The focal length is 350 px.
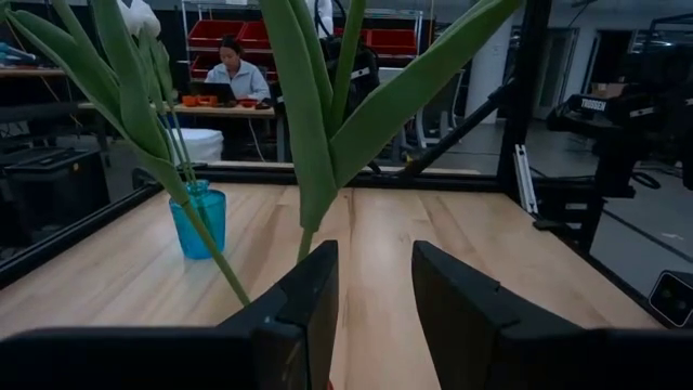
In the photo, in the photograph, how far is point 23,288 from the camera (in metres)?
0.40

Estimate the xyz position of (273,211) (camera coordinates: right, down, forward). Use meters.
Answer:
(-0.136, 0.025, 0.631)

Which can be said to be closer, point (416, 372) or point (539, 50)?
point (416, 372)

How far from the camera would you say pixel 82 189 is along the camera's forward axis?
81.98 inches

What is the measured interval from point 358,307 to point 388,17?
4.24 metres

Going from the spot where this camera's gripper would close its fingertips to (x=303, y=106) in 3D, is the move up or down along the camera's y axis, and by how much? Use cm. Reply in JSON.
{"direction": "up", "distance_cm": 4.8}

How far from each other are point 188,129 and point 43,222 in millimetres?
1016

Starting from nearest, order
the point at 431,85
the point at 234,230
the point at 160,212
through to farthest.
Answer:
1. the point at 431,85
2. the point at 234,230
3. the point at 160,212

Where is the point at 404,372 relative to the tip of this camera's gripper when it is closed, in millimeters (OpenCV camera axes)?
(38, 132, 193)

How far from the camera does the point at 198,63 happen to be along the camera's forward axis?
3.44 meters

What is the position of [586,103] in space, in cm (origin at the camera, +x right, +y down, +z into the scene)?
(49.4, -19.7, 72.3)

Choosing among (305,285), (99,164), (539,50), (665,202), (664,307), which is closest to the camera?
(305,285)

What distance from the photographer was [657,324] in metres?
0.37

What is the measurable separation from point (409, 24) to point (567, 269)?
415.1 centimetres

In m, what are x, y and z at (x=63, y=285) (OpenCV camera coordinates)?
(-0.331, 0.101, 0.402)

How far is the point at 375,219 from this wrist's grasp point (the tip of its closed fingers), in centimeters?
50.6

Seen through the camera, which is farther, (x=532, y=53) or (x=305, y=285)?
(x=532, y=53)

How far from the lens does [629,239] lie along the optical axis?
8.130ft

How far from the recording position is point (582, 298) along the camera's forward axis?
1.345 ft

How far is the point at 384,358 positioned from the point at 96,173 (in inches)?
99.33

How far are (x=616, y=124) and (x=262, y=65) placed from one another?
3278 millimetres

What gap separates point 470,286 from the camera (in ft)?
0.24

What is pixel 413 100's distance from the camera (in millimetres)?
105

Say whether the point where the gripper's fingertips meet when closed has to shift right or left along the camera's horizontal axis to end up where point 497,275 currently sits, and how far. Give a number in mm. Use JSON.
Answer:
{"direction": "right", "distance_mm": 183}

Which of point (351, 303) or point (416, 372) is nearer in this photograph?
point (416, 372)

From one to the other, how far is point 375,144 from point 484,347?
0.07 m

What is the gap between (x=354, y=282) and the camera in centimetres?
43.0
